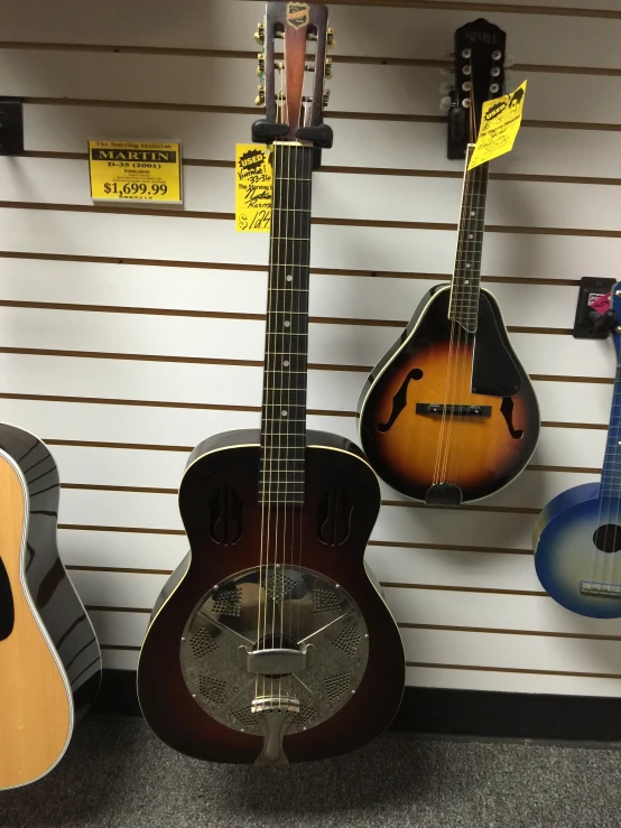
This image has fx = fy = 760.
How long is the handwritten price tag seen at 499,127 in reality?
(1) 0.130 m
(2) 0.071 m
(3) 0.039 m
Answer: 1
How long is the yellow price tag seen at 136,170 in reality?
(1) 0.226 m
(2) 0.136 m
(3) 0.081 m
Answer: 2
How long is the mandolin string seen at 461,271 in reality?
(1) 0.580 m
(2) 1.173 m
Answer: 1
